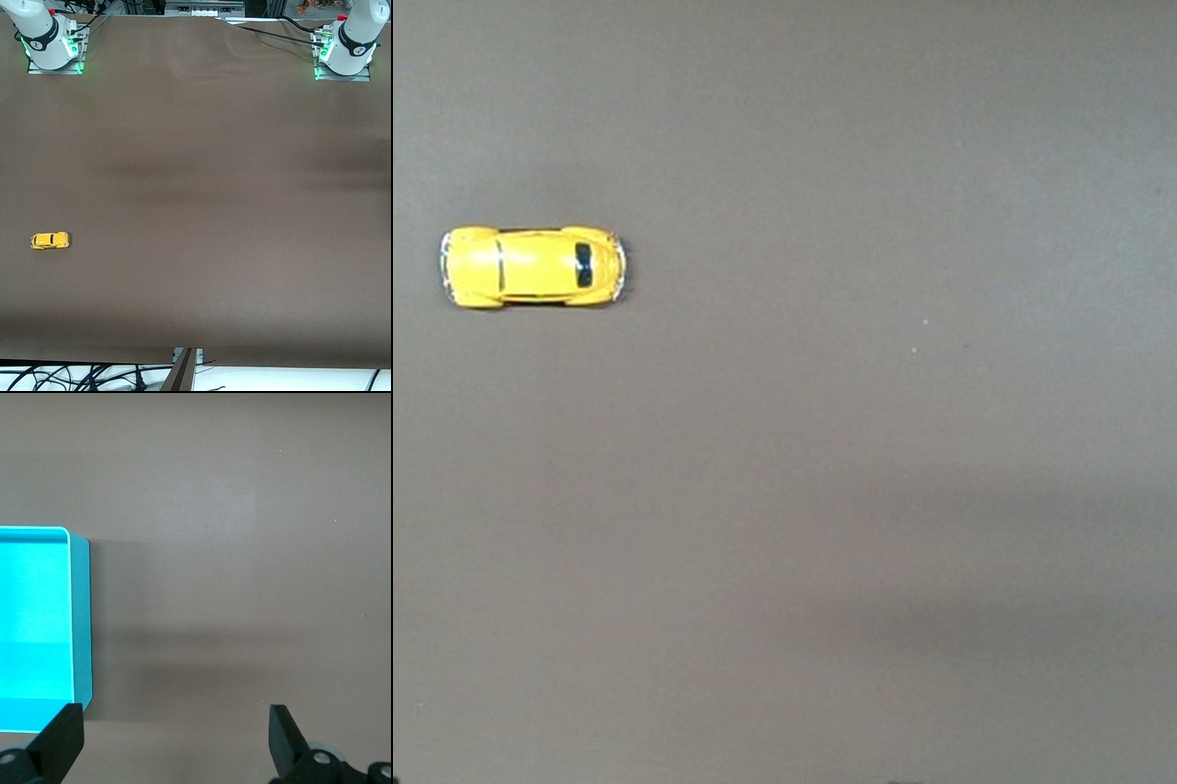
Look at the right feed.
To grasp the car near (534, 270), the gripper must open about 4.3 centimeters.
The overall length of the car near (534, 270) works out to 11.3 centimeters.
